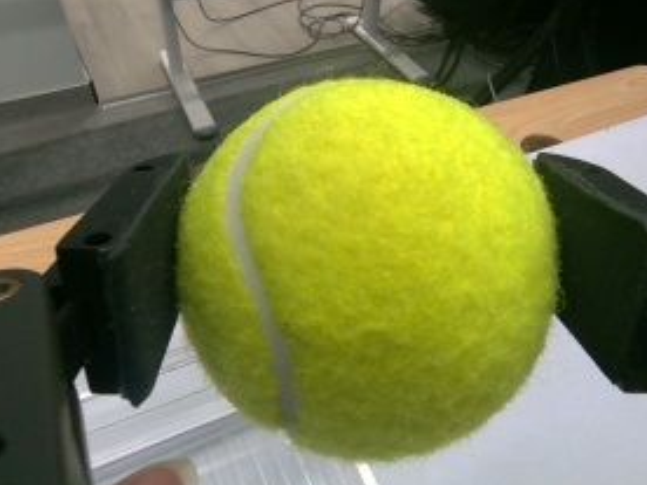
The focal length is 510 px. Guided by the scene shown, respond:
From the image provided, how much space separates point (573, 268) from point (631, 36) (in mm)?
1606

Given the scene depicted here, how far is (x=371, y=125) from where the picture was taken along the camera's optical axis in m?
0.084

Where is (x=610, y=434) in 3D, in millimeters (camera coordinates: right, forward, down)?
(160, 282, 107)

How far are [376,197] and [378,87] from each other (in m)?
0.026

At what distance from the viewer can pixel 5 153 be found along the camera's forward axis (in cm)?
150.1

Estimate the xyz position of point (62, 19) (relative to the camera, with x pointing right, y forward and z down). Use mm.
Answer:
(-788, 1520, -673)

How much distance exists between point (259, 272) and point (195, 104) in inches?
66.19

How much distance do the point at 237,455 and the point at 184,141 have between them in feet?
4.695

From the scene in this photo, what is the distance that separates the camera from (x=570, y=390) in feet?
0.984

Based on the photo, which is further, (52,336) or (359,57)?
(359,57)

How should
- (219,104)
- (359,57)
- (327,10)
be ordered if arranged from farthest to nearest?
(327,10)
(359,57)
(219,104)

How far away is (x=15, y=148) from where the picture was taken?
1.520 metres

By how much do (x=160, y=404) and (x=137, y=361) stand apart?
21.9cm

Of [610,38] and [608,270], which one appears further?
[610,38]

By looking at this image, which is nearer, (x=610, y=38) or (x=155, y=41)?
(x=610, y=38)

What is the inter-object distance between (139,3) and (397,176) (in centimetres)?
256.8

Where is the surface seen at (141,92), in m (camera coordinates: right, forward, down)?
(-0.631, 1.762, -0.523)

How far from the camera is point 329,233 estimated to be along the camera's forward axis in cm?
7.8

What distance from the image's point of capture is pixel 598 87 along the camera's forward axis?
586mm

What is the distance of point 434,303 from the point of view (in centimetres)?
7.7

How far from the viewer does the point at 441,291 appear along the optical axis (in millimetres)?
77

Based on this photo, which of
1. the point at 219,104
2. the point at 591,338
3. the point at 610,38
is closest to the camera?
the point at 591,338

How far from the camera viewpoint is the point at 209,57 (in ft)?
6.368
